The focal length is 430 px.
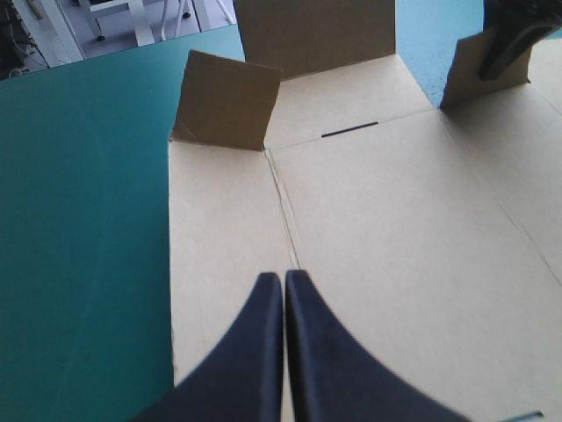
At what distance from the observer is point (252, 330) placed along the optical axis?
3.37 inches

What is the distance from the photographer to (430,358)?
0.283 meters

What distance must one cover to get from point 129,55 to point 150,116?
0.191 m

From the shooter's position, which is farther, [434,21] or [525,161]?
[434,21]

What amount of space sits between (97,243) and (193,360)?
0.180 meters

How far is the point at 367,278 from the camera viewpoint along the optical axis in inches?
13.00

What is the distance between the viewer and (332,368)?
7.2 centimetres

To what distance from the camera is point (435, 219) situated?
364mm

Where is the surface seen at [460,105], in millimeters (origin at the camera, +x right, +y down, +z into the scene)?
(194, -89, 463)

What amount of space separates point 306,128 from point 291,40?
11.1cm

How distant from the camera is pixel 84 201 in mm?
453

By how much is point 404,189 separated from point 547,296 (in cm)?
13.5

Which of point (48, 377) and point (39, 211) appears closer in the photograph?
point (48, 377)

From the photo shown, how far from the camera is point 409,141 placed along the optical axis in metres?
0.435

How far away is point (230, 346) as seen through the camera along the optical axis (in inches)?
3.17

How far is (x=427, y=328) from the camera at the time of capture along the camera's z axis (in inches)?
11.72

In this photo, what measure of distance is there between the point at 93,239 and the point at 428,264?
0.301m

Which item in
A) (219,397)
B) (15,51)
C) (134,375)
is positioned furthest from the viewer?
(15,51)

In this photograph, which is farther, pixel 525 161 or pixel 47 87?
pixel 47 87

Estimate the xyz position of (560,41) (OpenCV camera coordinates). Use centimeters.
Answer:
(34.5, -18.0, 53.4)

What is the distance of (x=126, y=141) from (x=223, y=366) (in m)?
0.486

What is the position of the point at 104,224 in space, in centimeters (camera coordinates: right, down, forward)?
(-16.9, 3.4, 42.6)

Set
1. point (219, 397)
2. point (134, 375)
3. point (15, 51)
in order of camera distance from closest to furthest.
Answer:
1. point (219, 397)
2. point (134, 375)
3. point (15, 51)
